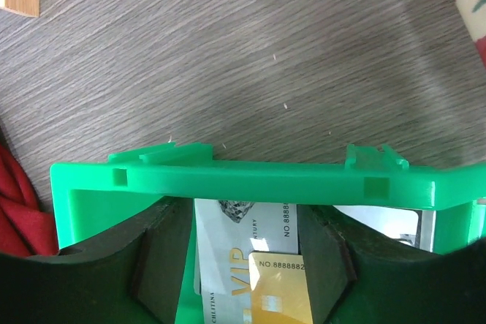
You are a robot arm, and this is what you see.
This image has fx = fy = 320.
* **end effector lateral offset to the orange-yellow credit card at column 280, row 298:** 18 mm right
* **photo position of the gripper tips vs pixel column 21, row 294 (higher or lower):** higher
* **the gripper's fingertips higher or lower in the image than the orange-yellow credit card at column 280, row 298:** higher
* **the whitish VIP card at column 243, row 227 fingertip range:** 20 mm
